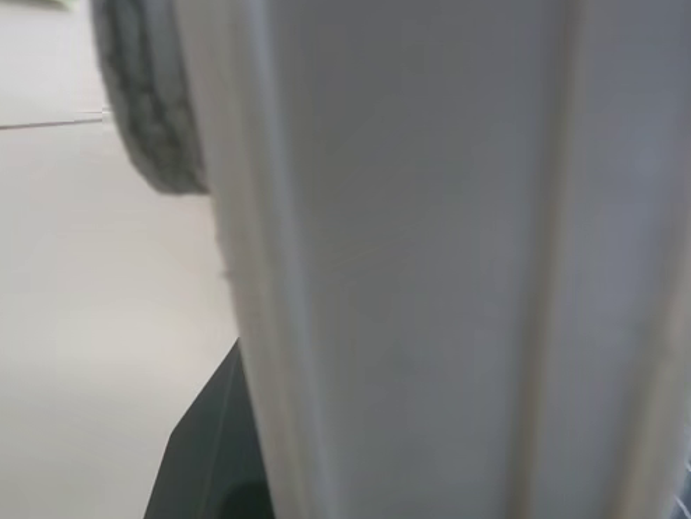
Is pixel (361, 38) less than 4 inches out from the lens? Yes.
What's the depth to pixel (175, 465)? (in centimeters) 6.1 centimeters.
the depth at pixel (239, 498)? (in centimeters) 5.9 centimeters.
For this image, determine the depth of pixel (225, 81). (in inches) 1.9 inches.
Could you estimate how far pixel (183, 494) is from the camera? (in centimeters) 5.8 centimeters.
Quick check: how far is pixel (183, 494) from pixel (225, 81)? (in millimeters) 43 millimeters.
